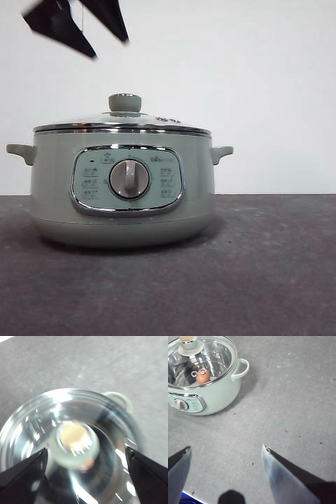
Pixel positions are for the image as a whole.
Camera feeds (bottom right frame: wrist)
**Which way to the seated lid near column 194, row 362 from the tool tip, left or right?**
left

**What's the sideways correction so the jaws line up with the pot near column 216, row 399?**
0.035 meters to the left

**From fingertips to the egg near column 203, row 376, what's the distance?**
0.365 meters

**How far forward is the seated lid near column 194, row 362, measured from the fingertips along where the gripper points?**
0.429 meters

